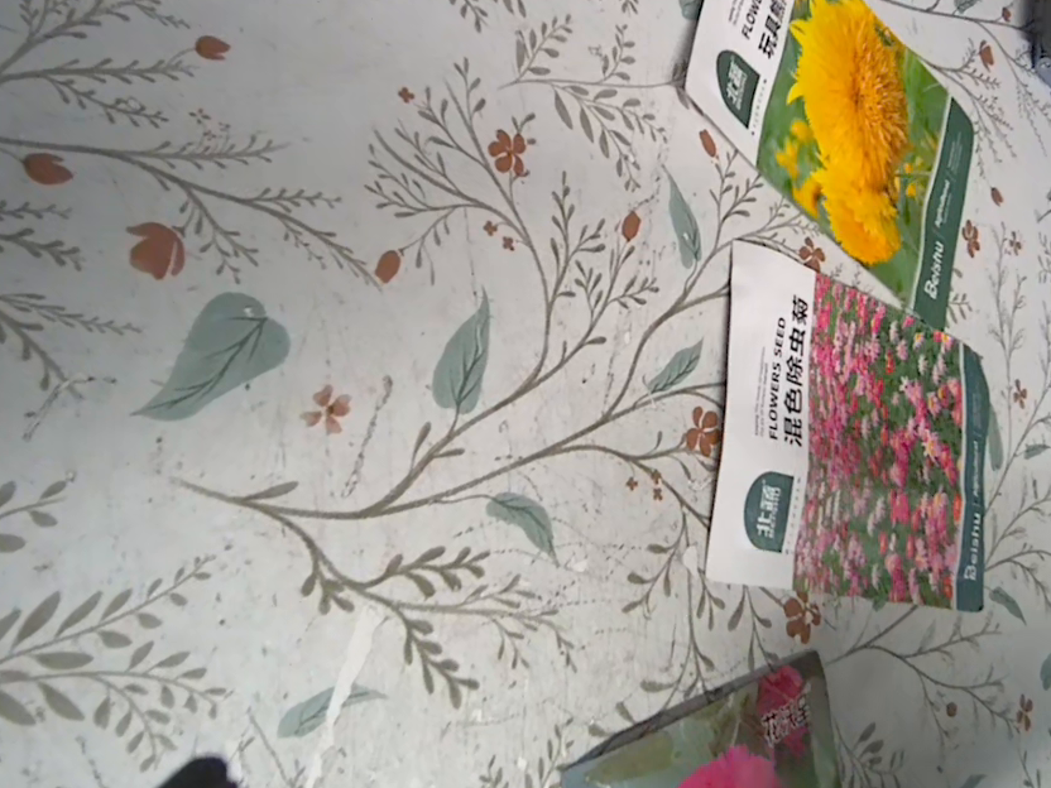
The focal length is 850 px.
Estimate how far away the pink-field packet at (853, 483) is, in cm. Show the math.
True span ~ 11.3 cm
Endpoints: (843, 595), (871, 295)
Apparent span = sqrt((871 - 843)**2 + (595 - 295)**2) = 301 px
Distance = focal length * true span / apparent span = 850 * 11.3 / 301 = 31.9 cm
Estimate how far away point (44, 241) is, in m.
0.172
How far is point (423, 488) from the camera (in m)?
0.217
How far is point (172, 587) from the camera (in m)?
0.178
